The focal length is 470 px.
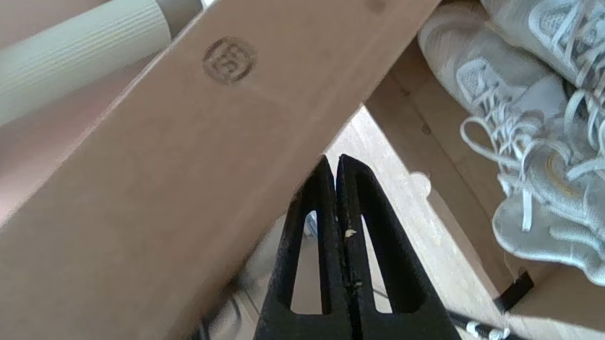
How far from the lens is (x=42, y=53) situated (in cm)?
110.8

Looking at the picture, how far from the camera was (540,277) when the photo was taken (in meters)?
0.420

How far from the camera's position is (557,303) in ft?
1.225

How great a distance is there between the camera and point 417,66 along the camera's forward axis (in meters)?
0.477

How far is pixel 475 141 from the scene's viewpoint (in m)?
0.438

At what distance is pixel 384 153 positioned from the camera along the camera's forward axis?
61.1 centimetres
